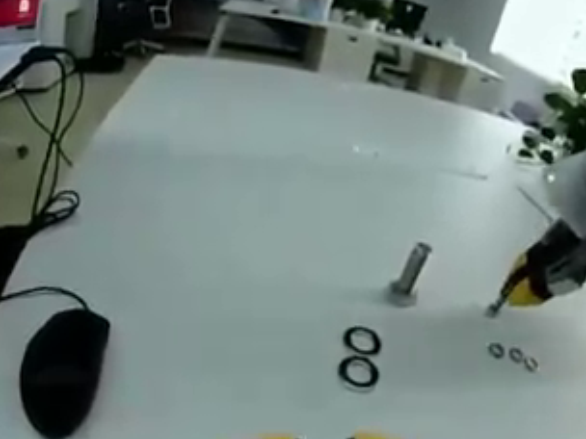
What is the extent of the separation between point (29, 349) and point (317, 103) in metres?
0.812

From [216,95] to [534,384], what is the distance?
781mm

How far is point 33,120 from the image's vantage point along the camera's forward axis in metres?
2.504

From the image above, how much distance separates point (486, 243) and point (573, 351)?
0.683 feet

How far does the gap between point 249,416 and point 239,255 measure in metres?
0.187

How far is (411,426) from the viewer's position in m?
0.284

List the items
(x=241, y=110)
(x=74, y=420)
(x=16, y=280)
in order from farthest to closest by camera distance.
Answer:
(x=241, y=110) → (x=16, y=280) → (x=74, y=420)

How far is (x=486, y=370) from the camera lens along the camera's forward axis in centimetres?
34.4

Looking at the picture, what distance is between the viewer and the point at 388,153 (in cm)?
75.3

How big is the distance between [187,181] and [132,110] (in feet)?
0.945

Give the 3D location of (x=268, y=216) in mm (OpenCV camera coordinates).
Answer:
(-29, -4, 493)

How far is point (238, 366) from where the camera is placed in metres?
0.308

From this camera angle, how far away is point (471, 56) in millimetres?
4489

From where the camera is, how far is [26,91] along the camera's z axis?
9.729 ft

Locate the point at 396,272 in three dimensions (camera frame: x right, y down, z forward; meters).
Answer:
(0.116, 0.059, 0.448)

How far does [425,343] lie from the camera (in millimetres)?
363

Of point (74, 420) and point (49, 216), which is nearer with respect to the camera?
point (74, 420)

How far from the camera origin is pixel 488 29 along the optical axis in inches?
164.32

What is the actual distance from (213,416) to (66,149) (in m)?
2.471

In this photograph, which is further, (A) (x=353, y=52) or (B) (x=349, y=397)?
(A) (x=353, y=52)

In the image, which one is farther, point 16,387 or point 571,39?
point 571,39

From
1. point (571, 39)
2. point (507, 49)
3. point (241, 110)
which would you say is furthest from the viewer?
point (507, 49)

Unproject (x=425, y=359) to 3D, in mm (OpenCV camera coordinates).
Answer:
(121, 127, 346)
